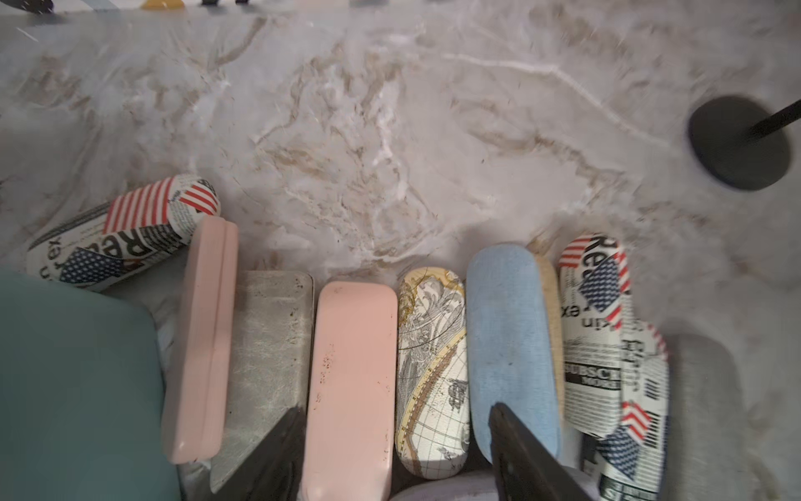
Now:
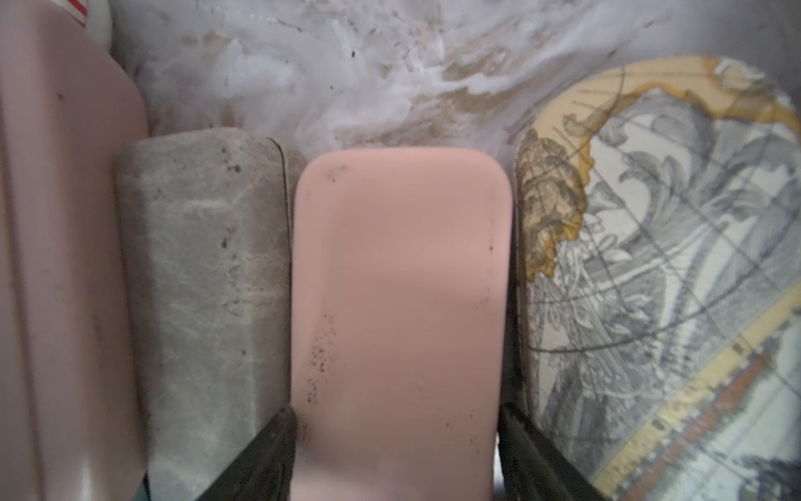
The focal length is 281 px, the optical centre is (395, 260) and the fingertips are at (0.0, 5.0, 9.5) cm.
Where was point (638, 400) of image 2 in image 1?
[425, 362]
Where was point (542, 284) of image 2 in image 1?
[402, 327]
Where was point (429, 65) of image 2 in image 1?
[368, 249]
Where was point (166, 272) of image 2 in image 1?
[255, 327]
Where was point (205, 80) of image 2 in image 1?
[263, 240]
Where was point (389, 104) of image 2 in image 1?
[352, 261]
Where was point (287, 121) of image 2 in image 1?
[305, 262]
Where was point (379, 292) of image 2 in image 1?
[352, 334]
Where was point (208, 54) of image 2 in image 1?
[267, 230]
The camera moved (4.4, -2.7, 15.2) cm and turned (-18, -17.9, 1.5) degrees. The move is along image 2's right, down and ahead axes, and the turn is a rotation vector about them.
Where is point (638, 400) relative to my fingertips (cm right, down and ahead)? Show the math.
Match in image 1: (425, 362)
Lens distortion: small
With the camera's turn undone = (425, 362) rotated by (18, 17.9, -1.5) degrees = (517, 271)
Disparity in y = 271 - 400 = -129 px
Pixels from centre = 271 - 260 = 11 px
Depth = (focal length * move down - pixels from centre * move ahead) / disparity = (281 * (-2.7) - 11 * 15.2) / (-129) = (-758.7 - 167.2) / (-129) = -925.9 / (-129) = 7.2 cm
Right of the camera ~ 6.2 cm
Down from the camera ~ 3.4 cm
Offset = (right, down, depth) - fingertips = (6.2, 3.4, 7.2) - (0.0, 5.0, 9.5) = (6.2, -1.6, -2.3) cm
If I closed now, would that point be between the fingertips? no
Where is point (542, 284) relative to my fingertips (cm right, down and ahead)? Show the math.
Match in image 1: (402, 327)
Lens distortion: small, but non-square pixels can throw off triangulation
Estimated depth ~ 7.6 cm
Right of the camera = (x - centre x) * depth / focal length = (542 - 395) * 7.6 / 281 = 4.0 cm
Down from the camera = (y - centre y) * depth / focal length = (284 - 260) * 7.6 / 281 = 0.6 cm
Offset = (right, down, depth) - fingertips = (4.0, 0.6, 7.6) - (0.0, 5.0, 9.5) = (4.0, -4.4, -1.9) cm
If I closed now, would that point be between the fingertips? no
